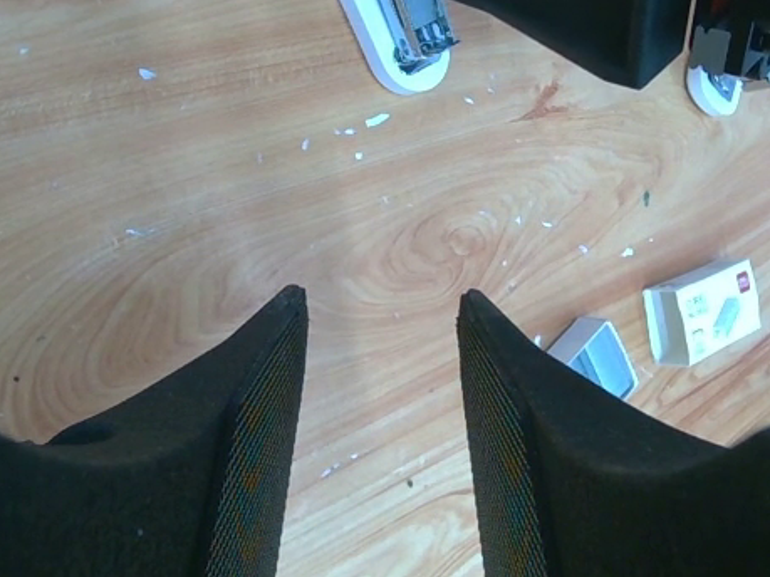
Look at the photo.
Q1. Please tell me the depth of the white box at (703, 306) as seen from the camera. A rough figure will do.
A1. 0.28 m from the camera.

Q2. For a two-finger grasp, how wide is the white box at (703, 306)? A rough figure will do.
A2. I'd say 0.03 m.

